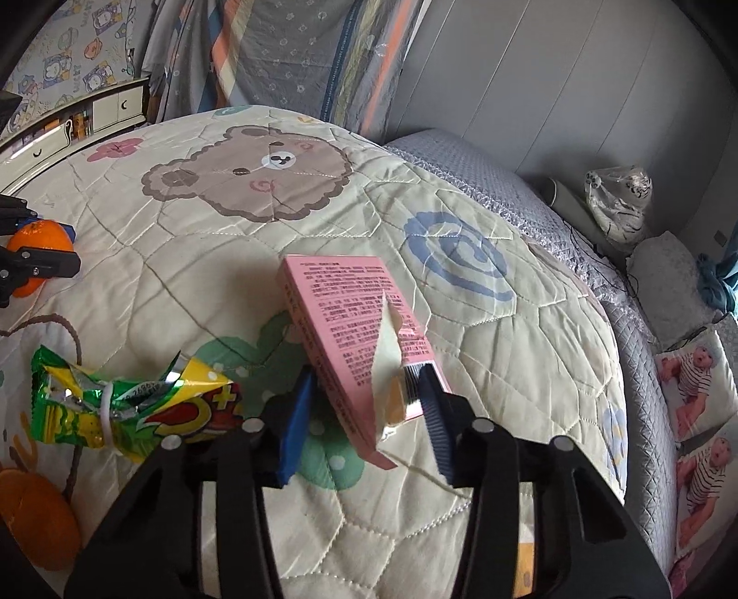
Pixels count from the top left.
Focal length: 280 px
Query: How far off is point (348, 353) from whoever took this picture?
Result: 11.6 cm
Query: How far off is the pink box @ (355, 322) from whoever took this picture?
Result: 12.8 cm
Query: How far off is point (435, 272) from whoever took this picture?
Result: 21.3 cm
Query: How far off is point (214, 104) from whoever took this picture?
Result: 126.8 cm
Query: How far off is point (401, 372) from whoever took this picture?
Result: 11.7 cm
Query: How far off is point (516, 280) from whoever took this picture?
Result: 24.0 cm
